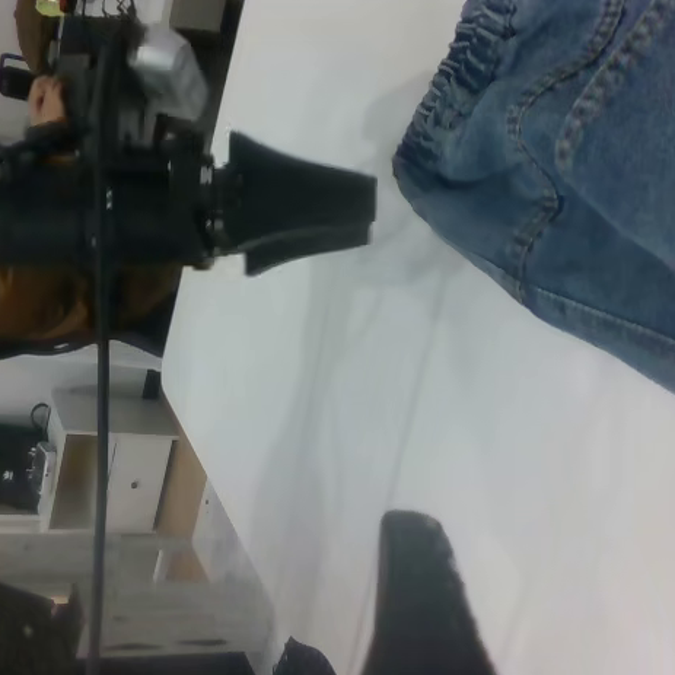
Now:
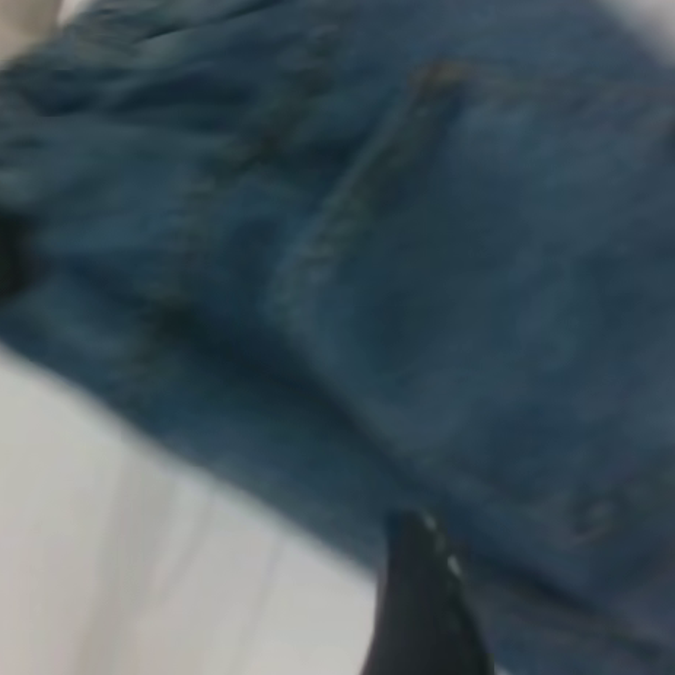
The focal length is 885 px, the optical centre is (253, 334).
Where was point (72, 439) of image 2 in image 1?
[294, 283]
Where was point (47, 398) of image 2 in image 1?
hidden
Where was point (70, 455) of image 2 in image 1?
[293, 297]
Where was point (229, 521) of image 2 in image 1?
[433, 346]
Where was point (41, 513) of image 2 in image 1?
[270, 348]
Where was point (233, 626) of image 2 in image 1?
[436, 435]
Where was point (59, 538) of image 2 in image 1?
[285, 369]
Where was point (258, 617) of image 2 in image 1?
[458, 426]
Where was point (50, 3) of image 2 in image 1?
out of view
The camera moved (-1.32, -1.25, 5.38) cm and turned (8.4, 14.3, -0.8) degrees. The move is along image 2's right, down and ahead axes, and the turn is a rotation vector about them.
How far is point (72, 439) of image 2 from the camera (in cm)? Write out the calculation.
In image 1: (294, 283)
Lens distortion: small
Corrected for the turn = (294, 283) rotated by (-8.4, -14.3, 0.8) degrees = (70, 413)
Parallax in y = 413 - 439 = -26 px
Pixels from centre = 413 - 334 = 79 px
Depth = (focal length * move down - pixels from centre * move ahead) / parallax = (885 * (-1.25) - 79 * 5.38) / (-26) = (-1106.25 - 425.02) / (-26) = -1531.27 / (-26) = 58.9 cm
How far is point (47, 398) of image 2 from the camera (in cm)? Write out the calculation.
In image 1: hidden, so can't triangulate
Depth ≈ 63.3 cm
